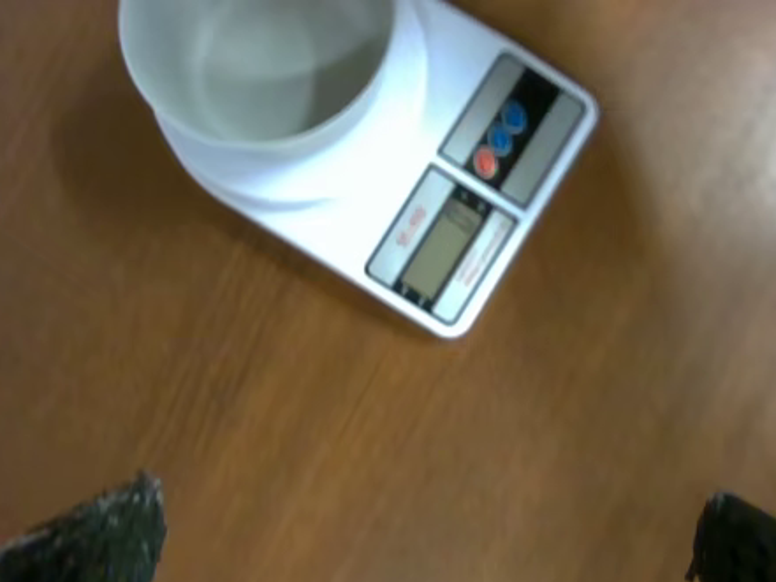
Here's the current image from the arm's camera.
> How far do I shift left or right to line up with the red button in inches? No need to be exact.
right by 1
> How far ahead of your fingertips is the red button, counting only the way the gripper faces in inches? No need to be exact. Just the number.
9
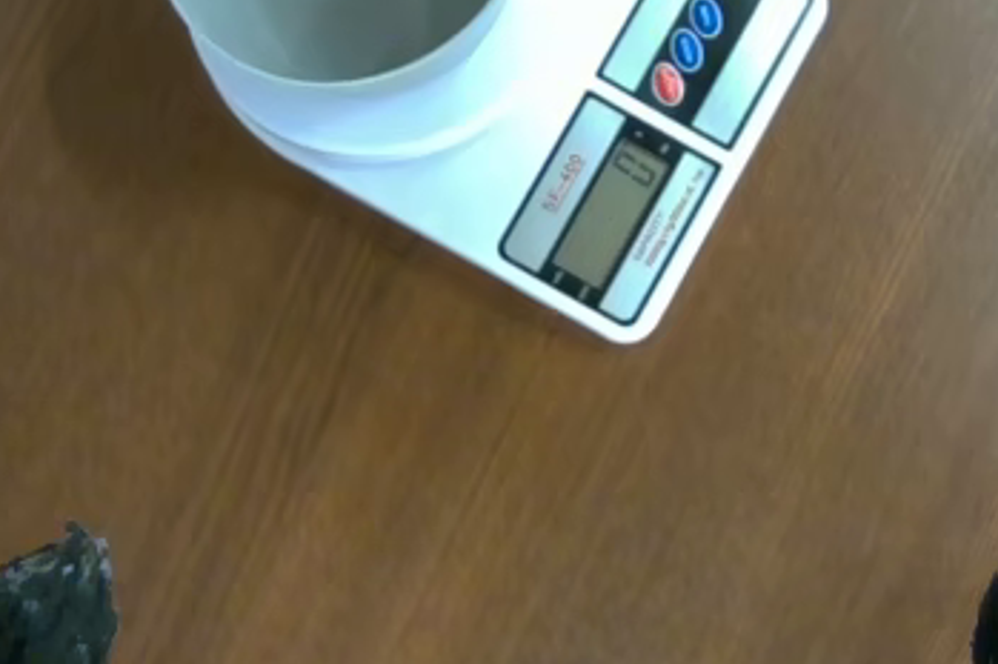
> How far do I shift left or right to line up with the blue MODE button at [707, 15] in inches? No need to be exact.
right by 2
> How far ahead of your fingertips is the red button at [667, 84], counting only the way the gripper faces in inches? No need to be exact. Just the number.
10
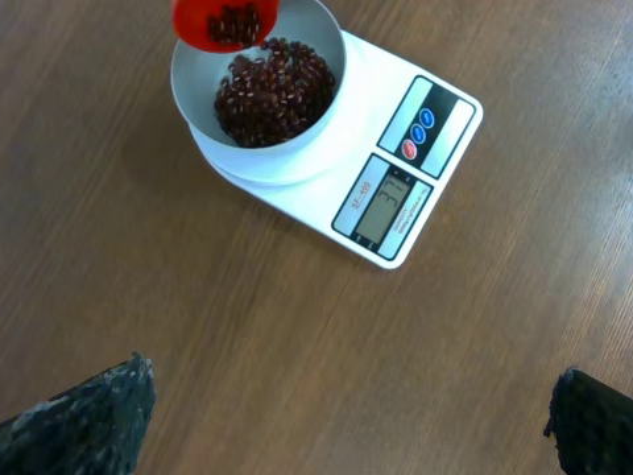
> How far do I shift left or right to line up with the orange-red plastic measuring scoop in inches? No need to be exact.
left by 4
> How far ahead of your fingertips is the white scale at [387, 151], counting only the way the gripper faces in inches? No need to be exact. Just the number.
10
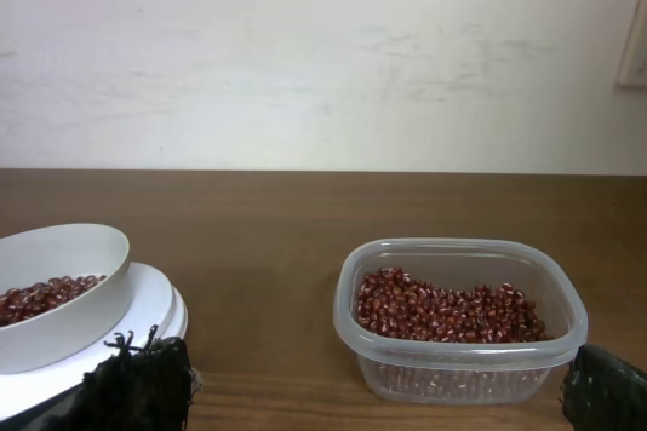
> How far do I shift left or right to line up with the round white bowl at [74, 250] in inches? No need to be exact.
left by 10
> How far ahead of your fingertips is the round white bowl, counting only the way the gripper faces in inches? No need to be exact. Just the number.
8
